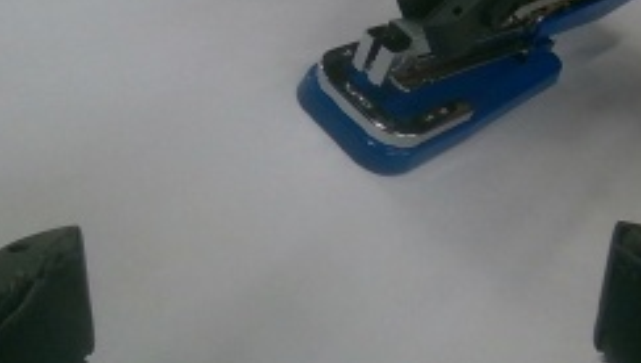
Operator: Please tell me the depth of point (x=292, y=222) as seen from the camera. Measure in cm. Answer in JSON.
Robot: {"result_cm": 19.0}
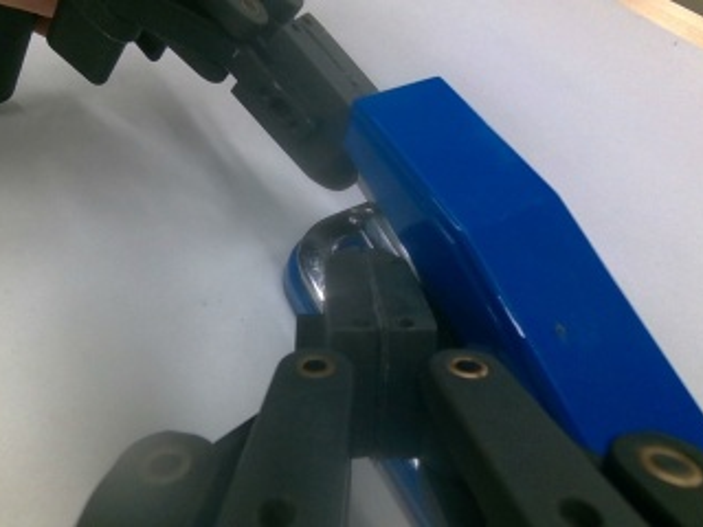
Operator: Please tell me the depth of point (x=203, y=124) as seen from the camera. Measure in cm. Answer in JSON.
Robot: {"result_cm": 17.8}
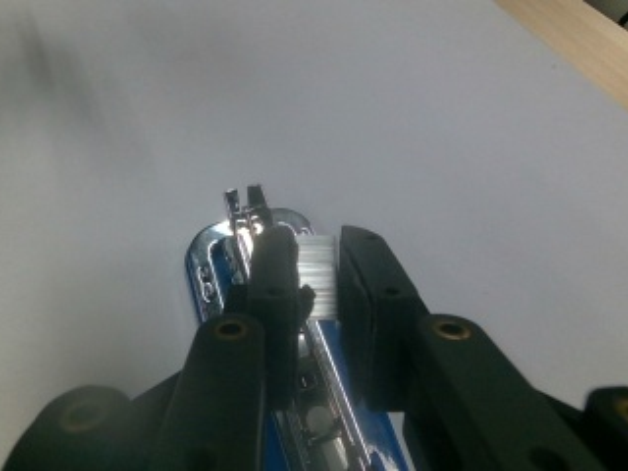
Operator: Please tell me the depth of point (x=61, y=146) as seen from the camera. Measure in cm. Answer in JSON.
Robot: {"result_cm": 21.5}
